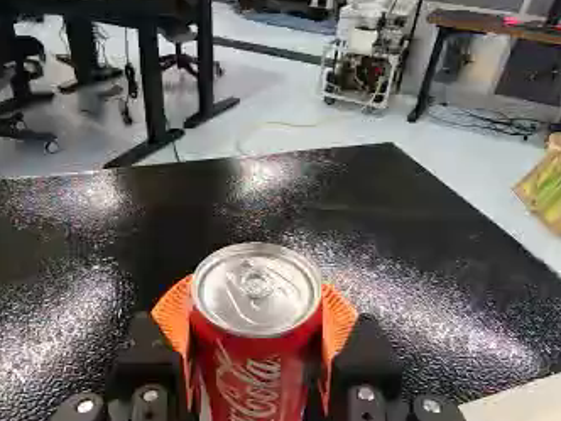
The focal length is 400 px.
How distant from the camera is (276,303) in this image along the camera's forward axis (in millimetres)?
162

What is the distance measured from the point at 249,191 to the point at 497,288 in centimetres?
24.1

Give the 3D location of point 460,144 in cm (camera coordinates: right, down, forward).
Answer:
(114.0, -41.2, 267.6)

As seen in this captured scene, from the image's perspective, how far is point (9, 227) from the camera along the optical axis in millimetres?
353

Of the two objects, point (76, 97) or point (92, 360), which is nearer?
point (92, 360)

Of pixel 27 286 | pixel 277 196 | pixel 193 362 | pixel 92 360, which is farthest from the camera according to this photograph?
pixel 277 196

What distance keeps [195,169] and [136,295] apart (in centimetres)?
19.3

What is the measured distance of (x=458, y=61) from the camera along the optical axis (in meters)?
3.03

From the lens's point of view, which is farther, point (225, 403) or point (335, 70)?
point (335, 70)

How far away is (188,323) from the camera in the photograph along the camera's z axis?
0.16 meters

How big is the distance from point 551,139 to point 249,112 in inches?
69.13

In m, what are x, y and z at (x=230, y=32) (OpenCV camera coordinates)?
(-0.575, -1.995, 4.660)

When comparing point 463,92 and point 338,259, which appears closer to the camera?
point 338,259

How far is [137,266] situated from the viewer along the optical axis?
12.67 inches

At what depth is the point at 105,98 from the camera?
280.4cm

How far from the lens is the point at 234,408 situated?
0.572 feet

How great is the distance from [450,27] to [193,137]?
1670 mm

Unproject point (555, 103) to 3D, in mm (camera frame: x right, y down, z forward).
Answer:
(1869, -719, 2907)

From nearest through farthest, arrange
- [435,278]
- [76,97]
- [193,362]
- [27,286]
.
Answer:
[193,362]
[27,286]
[435,278]
[76,97]

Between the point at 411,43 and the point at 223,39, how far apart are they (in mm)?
2126

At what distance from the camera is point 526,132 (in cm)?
291.4

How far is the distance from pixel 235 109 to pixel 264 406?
2760 millimetres

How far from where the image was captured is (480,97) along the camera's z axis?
307.1cm
